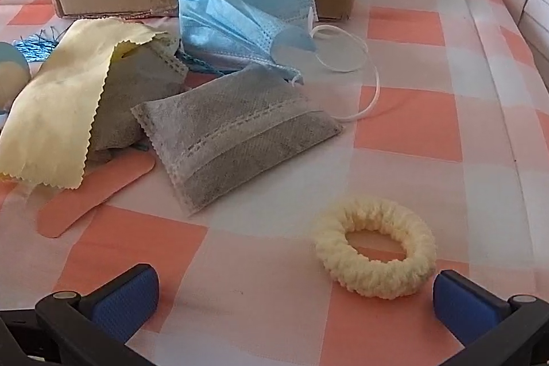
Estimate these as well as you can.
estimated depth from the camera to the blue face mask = 20.4 centimeters.
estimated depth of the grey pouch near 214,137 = 18.9 centimeters.
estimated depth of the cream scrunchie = 14.7 centimeters.
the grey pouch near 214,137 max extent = 7.7 centimeters.
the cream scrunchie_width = 4.6 centimeters.
